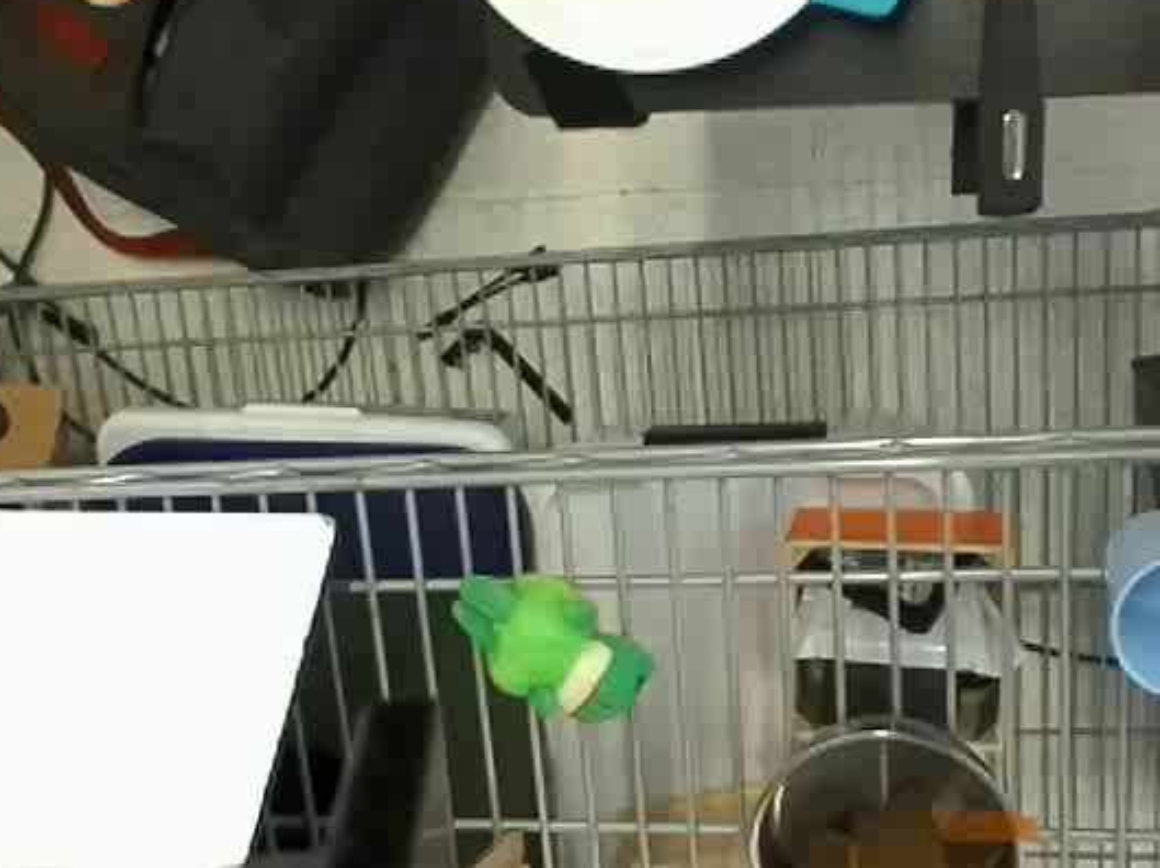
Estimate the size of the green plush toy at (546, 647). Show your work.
Real span ≈ 7.9 cm
Opposite edges: (468, 576), (622, 716)
Apparent span = sqrt((622 - 468)^2 + (716 - 576)^2) = 208 px
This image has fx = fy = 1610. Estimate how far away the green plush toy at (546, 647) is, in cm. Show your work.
Distance = focal length * real span / apparent span = 1610 * 7.9 / 208 = 61.1 cm
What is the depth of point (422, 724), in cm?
14.4
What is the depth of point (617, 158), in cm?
126.1
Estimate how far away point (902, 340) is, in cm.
124.1
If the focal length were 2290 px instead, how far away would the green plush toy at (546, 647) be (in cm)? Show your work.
Distance = focal length * real span / apparent span = 2290 * 7.9 / 208 = 87.0 cm
